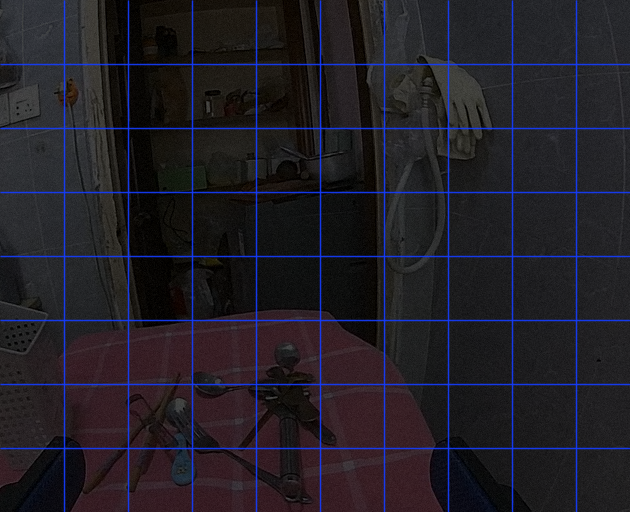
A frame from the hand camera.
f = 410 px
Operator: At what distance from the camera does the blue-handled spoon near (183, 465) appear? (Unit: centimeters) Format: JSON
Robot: {"value_cm": 32.1}
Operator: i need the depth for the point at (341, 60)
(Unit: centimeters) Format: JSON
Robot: {"value_cm": 168.6}
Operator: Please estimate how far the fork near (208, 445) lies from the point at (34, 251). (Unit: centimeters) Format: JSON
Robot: {"value_cm": 79.1}
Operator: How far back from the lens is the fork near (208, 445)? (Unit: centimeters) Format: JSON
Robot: {"value_cm": 36.6}
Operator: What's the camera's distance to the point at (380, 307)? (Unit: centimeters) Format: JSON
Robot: {"value_cm": 116.4}
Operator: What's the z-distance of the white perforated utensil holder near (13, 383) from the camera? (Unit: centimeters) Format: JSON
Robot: {"value_cm": 29.1}
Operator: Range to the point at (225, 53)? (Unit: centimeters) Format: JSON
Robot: {"value_cm": 204.0}
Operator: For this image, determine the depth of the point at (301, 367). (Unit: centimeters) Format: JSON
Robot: {"value_cm": 52.0}
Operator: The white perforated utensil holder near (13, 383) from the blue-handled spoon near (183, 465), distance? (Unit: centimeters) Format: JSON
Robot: {"value_cm": 18.2}
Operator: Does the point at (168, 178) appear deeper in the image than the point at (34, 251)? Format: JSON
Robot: {"value": true}
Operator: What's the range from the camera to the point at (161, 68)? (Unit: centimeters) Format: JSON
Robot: {"value_cm": 197.1}
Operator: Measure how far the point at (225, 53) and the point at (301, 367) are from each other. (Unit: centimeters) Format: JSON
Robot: {"value_cm": 203.6}
